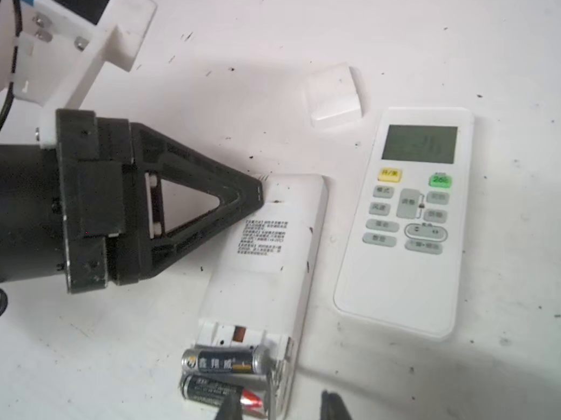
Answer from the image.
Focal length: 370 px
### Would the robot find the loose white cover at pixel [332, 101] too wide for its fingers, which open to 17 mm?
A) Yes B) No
A

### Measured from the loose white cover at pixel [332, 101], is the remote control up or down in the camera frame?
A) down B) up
A

